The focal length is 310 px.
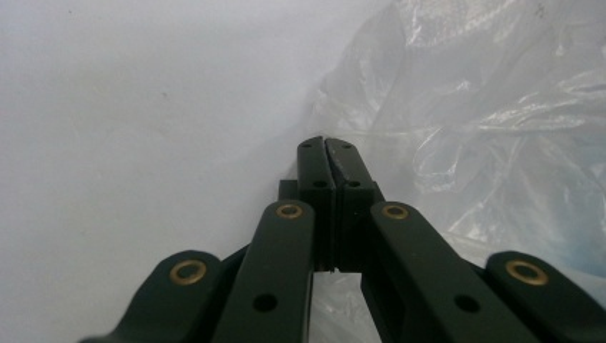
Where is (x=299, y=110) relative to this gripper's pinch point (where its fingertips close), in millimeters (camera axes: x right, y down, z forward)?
(-6, -19, 15)

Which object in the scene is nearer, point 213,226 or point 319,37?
point 213,226

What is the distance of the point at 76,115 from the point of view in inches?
3.92

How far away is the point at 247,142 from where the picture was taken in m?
0.113

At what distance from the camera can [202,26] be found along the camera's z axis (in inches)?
5.02

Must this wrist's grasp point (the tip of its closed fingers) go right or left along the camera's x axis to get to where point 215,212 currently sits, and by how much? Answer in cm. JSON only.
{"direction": "left", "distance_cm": 3.3}

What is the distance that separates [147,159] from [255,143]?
1.41 inches

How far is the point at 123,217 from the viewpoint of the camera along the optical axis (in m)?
0.091

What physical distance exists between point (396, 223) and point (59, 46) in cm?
12.6

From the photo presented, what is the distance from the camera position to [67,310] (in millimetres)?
79

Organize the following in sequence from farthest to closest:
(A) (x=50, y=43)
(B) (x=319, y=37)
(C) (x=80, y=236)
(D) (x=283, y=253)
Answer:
1. (B) (x=319, y=37)
2. (A) (x=50, y=43)
3. (C) (x=80, y=236)
4. (D) (x=283, y=253)

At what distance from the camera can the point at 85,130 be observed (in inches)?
3.87

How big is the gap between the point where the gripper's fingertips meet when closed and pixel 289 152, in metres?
0.014

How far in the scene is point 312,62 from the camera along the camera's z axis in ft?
0.439

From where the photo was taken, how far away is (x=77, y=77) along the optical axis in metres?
0.105

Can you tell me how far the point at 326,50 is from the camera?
13.7cm

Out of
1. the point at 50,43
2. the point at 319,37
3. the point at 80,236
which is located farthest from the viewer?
the point at 319,37

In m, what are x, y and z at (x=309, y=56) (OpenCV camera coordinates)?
(0.003, -0.051, 0.137)

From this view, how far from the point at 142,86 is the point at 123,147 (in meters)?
0.025

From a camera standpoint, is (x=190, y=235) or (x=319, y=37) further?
(x=319, y=37)

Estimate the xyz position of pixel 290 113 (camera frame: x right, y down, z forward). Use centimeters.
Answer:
(-0.5, -2.3, 12.4)

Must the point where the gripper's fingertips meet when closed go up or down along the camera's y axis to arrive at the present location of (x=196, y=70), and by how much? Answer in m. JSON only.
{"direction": "up", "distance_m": 0.034}

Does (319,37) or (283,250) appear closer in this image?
(283,250)

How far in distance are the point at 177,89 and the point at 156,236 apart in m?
0.054

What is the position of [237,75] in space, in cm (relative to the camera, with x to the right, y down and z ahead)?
(-2.6, -3.8, 12.3)

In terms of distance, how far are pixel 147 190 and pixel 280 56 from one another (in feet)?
0.253
